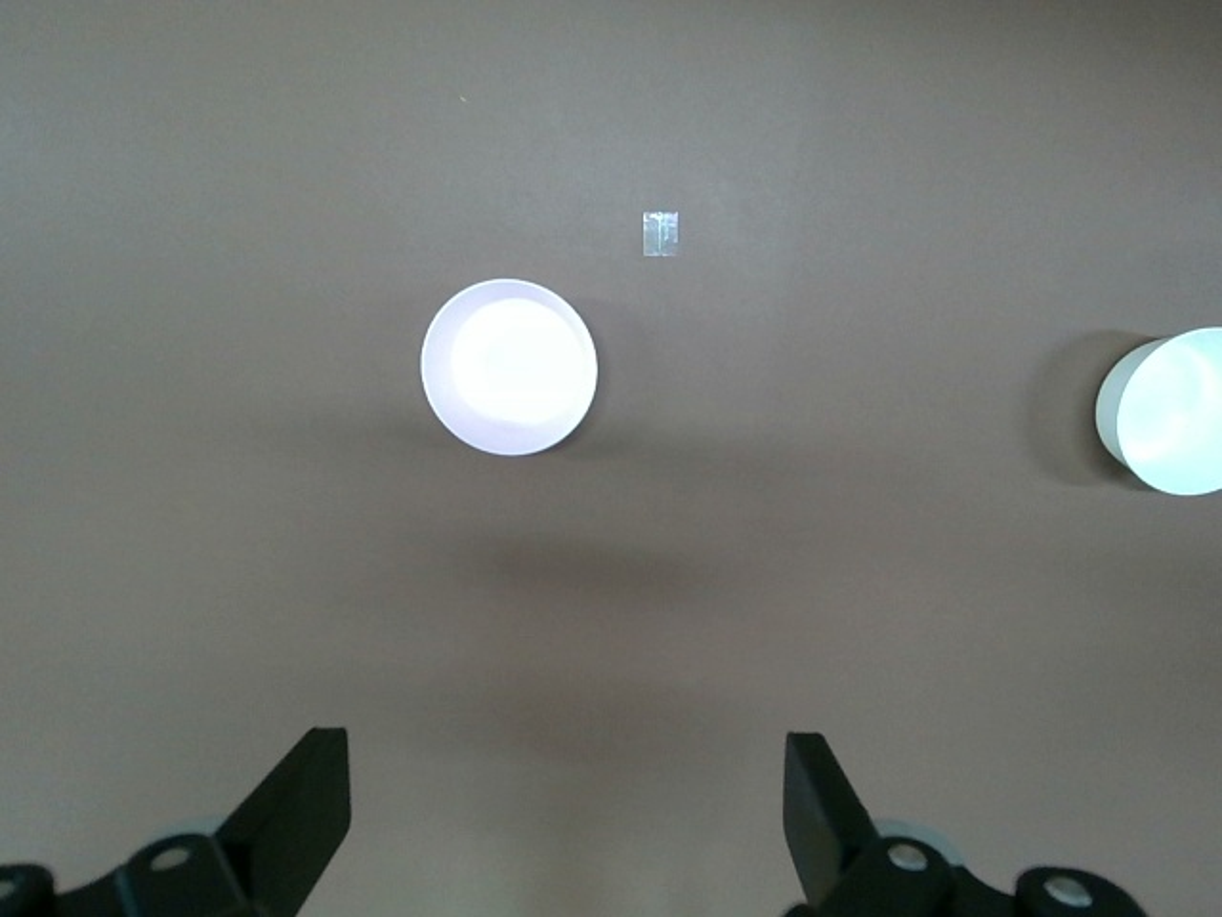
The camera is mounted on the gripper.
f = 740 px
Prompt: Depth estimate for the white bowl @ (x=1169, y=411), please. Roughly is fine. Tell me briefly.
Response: Estimated at 53 cm.

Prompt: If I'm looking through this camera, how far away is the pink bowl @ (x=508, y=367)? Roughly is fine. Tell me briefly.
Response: I'd say 54 cm.

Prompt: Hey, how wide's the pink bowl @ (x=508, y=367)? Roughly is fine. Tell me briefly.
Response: 12 cm or so.

